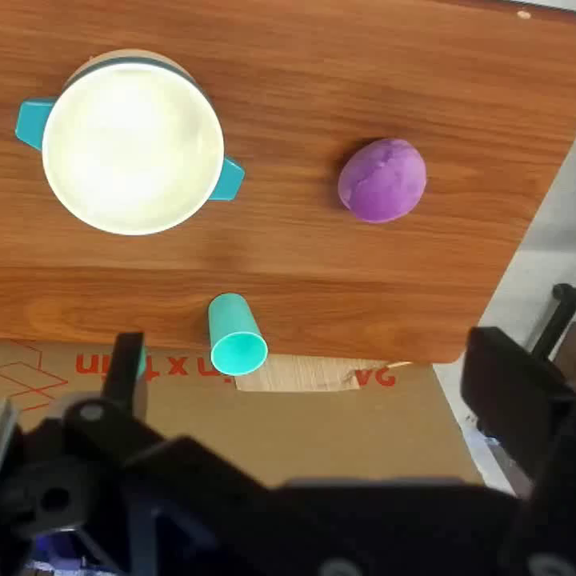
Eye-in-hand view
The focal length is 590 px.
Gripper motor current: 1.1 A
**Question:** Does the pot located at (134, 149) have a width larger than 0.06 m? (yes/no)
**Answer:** Yes.

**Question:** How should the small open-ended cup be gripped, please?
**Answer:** Gently around its sides, without squeezing hard

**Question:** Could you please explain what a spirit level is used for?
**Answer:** A spirit level is used to check whether a surface is perfectly horizontal or vertical.

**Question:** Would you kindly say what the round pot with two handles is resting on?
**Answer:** The pot is resting on the brown wooden surface.

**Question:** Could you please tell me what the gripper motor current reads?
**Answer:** 1.1 A

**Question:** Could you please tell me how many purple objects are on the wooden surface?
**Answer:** Just one

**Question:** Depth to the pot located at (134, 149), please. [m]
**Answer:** 0.436

